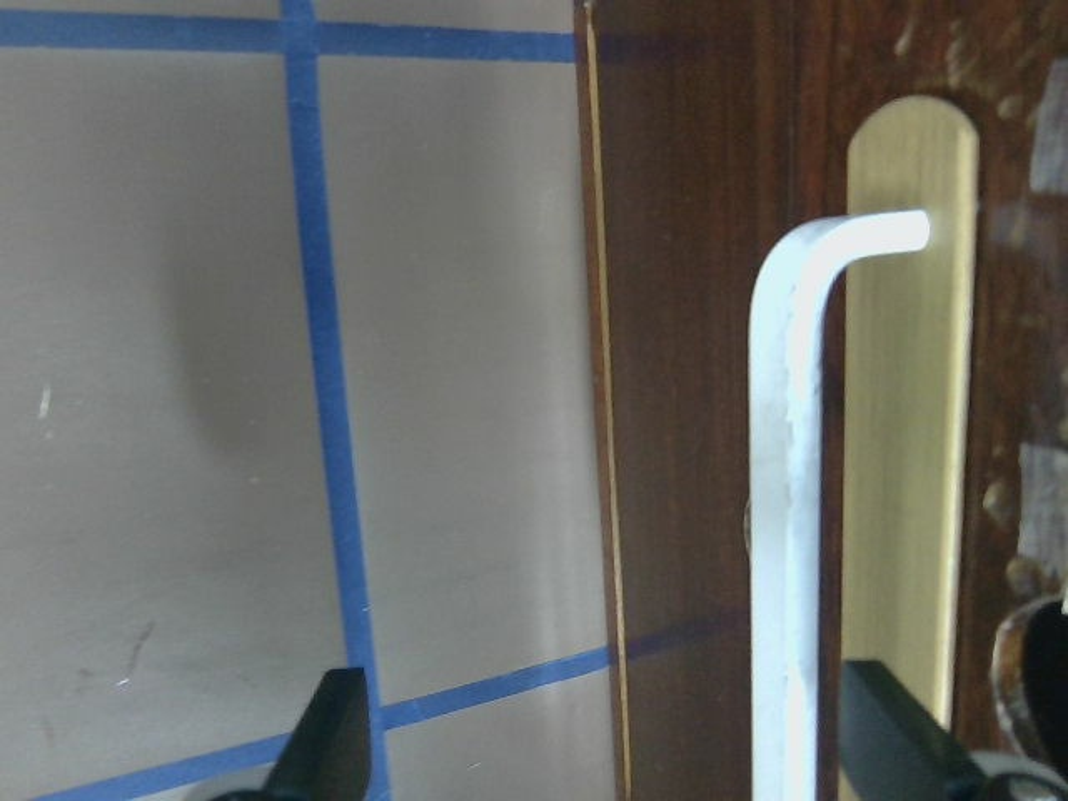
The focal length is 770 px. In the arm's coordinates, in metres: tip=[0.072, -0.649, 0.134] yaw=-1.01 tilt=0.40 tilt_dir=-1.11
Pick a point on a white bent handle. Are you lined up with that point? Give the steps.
White bent handle: at (813, 254)
Where the gripper would land: (430, 508)
Offset right in the picture ≈ 0.048 m
Offset up in the picture ≈ 0.086 m
Picture right, in the arm's axes = (cos(yaw), sin(yaw)) = (cos(-1.01), sin(-1.01)) = (0.532, -0.847)
Picture up, in the arm's axes = (-sin(yaw), cos(yaw)) = (0.847, 0.532)
Move = offset right · picture right + offset up · picture up = 0.048 · (0.532, -0.847) + 0.086 · (0.847, 0.532) = (0.098, 0.005) m
New position = tip + move = (0.072, -0.649) + (0.098, 0.005) = (0.170, -0.644) m
Length of the move = √(0.098² + 0.005²) = 0.098 m
Lined up (within 0.02 m)? 0.098 ≥ 0.02, so no
